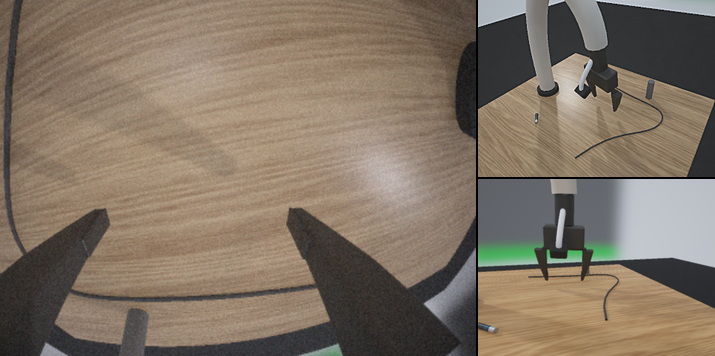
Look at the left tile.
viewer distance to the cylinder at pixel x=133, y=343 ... 0.161 metres
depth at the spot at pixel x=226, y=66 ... 0.099 metres
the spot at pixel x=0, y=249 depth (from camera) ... 0.139 metres
